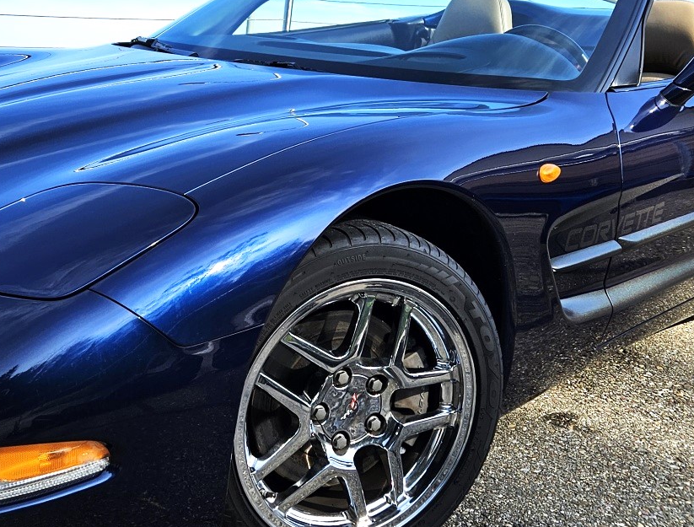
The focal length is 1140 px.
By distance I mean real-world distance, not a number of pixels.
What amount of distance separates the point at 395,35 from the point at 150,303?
177cm

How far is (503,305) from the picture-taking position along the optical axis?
7.76 ft

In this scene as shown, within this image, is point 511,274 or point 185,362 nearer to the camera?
point 185,362

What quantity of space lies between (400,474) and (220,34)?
153 centimetres

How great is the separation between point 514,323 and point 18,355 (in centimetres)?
113

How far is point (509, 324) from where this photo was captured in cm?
237

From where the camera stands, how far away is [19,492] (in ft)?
5.21

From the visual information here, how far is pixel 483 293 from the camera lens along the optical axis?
2382 millimetres

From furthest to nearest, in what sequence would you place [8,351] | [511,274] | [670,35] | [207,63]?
[670,35] > [207,63] > [511,274] > [8,351]

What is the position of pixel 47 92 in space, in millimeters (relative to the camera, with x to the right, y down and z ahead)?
(-669, -382, 2473)

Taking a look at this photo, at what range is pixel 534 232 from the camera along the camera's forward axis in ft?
7.83

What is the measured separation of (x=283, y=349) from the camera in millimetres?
1944

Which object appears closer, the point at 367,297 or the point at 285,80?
the point at 367,297

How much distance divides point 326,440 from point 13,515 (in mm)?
632

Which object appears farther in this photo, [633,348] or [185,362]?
[633,348]

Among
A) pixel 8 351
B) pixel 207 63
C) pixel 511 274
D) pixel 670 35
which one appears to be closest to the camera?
pixel 8 351

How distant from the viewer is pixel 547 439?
2.80 meters

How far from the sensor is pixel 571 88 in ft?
8.89

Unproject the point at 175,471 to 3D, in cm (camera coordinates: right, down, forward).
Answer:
(-26, 31, 172)

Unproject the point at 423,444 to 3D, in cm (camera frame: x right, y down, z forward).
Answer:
(14, 34, 221)

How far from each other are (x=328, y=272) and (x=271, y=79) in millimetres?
789

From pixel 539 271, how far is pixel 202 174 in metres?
0.84

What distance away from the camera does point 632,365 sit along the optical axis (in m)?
3.42
